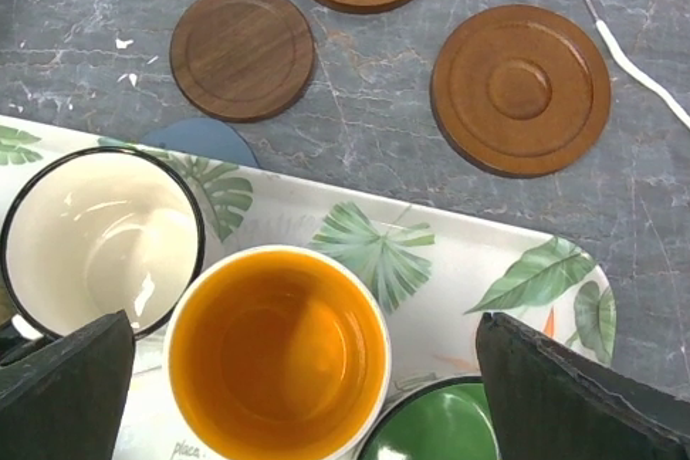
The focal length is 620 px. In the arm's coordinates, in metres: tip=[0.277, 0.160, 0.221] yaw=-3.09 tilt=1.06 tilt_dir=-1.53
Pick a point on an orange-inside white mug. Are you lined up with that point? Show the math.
Orange-inside white mug: pixel (278, 382)
Spot straight below the gripper: (304, 348)
Gap right in the picture ~ -0.014 m
Gap up in the picture ~ -0.019 m
Picture right, in the arm's axes = (cos(yaw), sin(yaw)) = (cos(-3.09), sin(-3.09)) = (-0.999, -0.052)
Picture up, in the arm's axes = (-sin(yaw), cos(yaw)) = (0.052, -0.999)
Move = gap right * picture right + gap up * picture up = -0.014 * (-0.999, -0.052) + (-0.019) * (0.052, -0.999) = (0.013, 0.020) m
Goal = tip + move = (0.277, 0.160) + (0.013, 0.020) = (0.290, 0.180) m
Distance to move = sqrt(0.013**2 + 0.020**2) = 0.024 m
Lined up (within 0.02 m)? 0.024 >= 0.02, so no
